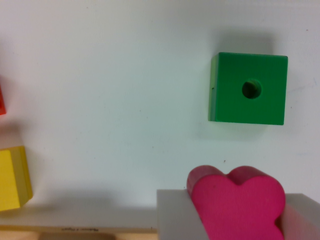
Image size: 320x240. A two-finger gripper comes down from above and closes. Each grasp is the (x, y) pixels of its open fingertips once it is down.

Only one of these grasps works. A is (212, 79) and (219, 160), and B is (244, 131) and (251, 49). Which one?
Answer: B

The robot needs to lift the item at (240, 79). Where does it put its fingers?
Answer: [[198, 89], [287, 92]]

